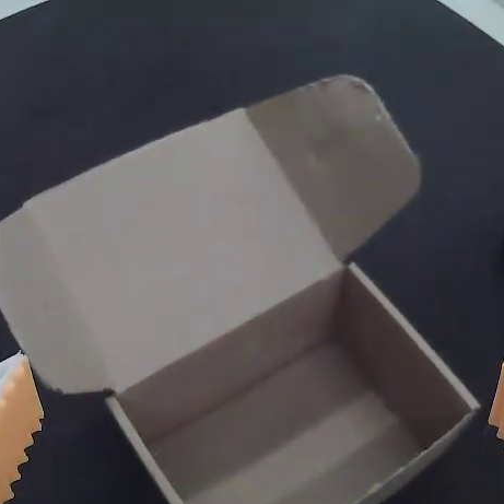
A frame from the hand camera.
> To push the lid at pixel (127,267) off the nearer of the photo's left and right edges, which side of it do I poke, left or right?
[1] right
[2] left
[1]
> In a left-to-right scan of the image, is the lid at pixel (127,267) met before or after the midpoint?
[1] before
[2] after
[1]
